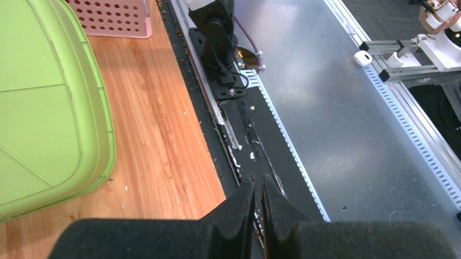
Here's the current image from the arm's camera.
1. What lateral correction lines the TCP up with the large container located at 56,135, in millimetres? A rough figure will do.
left 174
2. What lateral correction lines the TCP up with the pink basket located at 111,18, in millimetres? A rough figure will do.
left 253
3. How far must I push the gripper forward so the fingertips line up with the pink basket located at 111,18, in millimetres? A rough figure will do. Number only.
355
